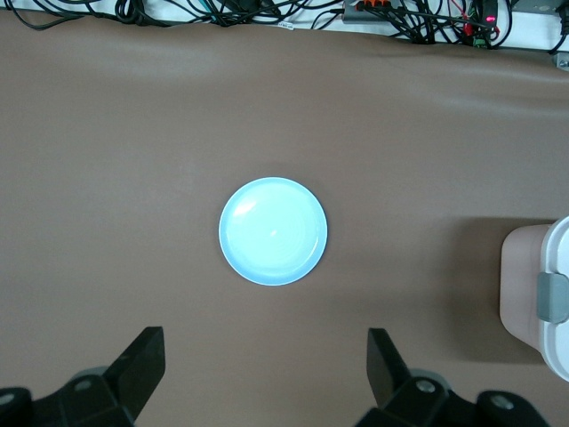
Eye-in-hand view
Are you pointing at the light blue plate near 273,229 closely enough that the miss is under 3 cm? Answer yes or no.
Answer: Yes.
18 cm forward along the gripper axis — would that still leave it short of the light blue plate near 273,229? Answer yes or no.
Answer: Yes.
